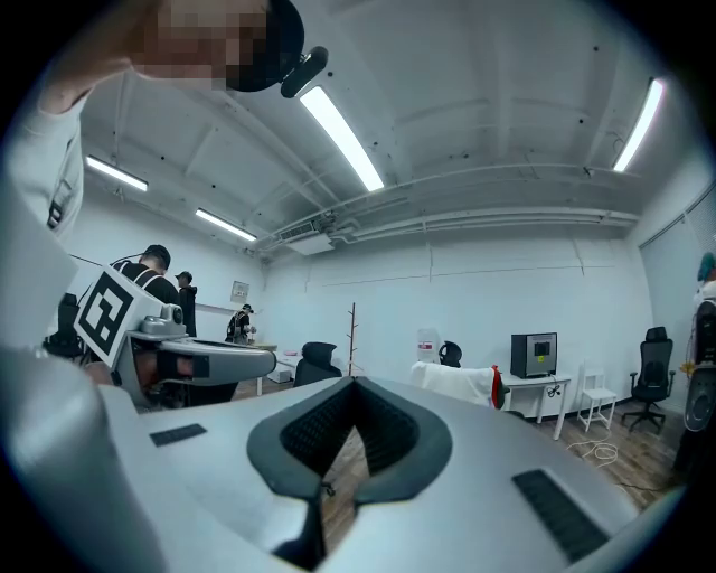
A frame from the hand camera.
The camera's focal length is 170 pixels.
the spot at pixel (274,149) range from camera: 69.7 in
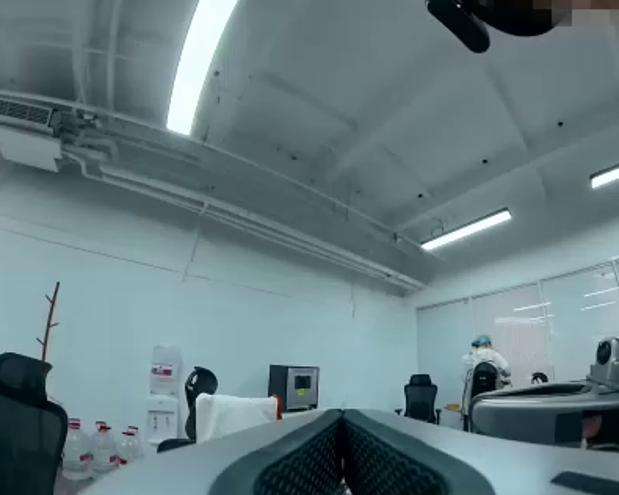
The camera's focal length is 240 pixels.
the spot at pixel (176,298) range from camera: 90.7 in
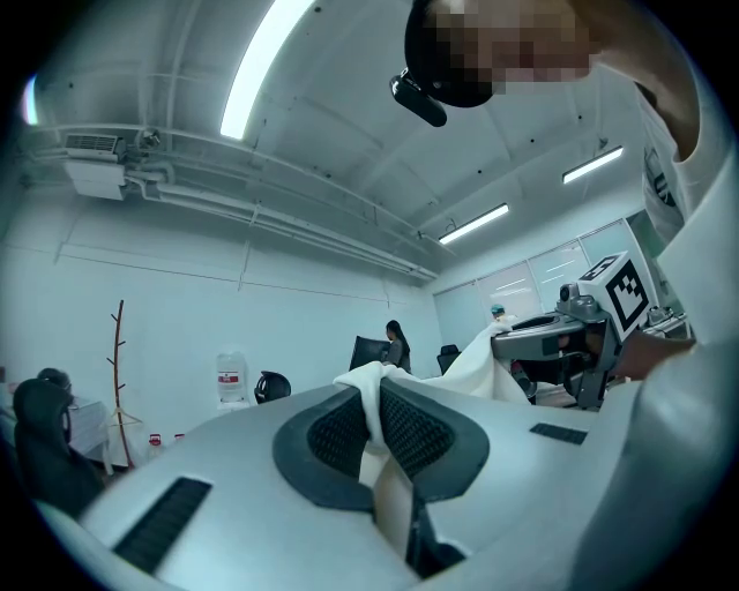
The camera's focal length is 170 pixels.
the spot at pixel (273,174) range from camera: 76.2 in
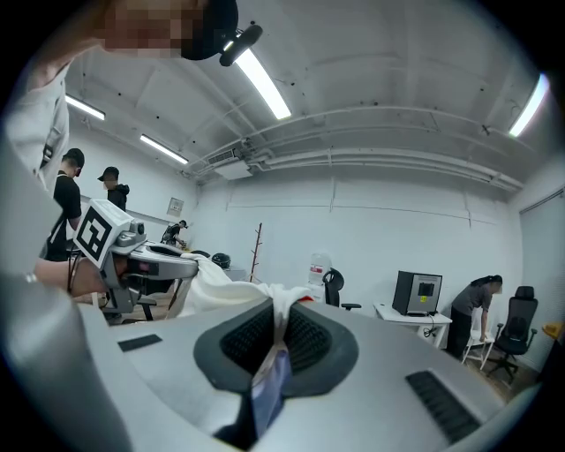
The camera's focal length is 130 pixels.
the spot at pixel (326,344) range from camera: 2.7 in
